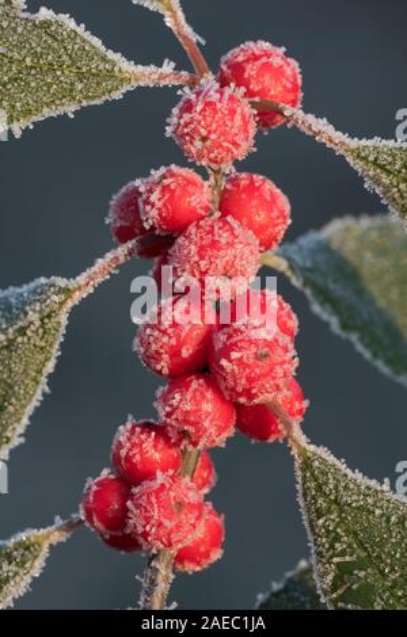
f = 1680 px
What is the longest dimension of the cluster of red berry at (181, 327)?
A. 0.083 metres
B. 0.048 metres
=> B.
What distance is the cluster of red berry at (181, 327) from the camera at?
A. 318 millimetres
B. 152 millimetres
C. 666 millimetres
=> B.
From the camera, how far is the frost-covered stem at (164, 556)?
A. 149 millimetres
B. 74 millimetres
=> A.
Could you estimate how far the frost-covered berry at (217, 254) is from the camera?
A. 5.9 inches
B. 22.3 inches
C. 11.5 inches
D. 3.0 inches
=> A.
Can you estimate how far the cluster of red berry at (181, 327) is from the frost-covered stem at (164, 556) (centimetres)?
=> 2.0 centimetres
